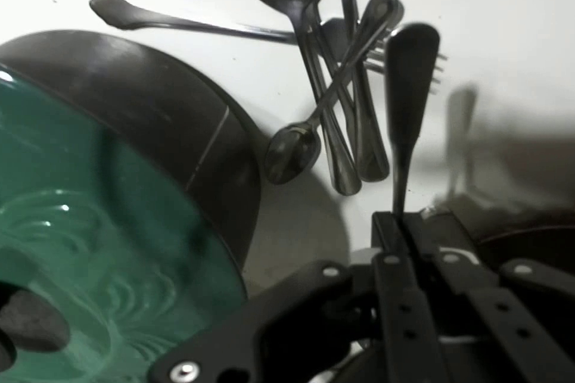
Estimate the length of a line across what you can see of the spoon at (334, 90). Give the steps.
Actual span ≈ 13.0 cm
Endpoints: (271, 181), (398, 1)
Apparent span = √((398 - 271)² + (181 - 1)²) = 220 px
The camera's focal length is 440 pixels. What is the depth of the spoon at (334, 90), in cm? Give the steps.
Depth = focal length · actual span / apparent span = 440 · 13.0 / 220 = 26.0 cm
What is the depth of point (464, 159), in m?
0.270
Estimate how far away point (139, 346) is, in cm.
19.9
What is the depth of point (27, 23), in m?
0.242
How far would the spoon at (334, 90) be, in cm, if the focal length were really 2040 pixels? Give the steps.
Depth = focal length · actual span / apparent span = 2040 · 13.0 / 220 = 120.5 cm
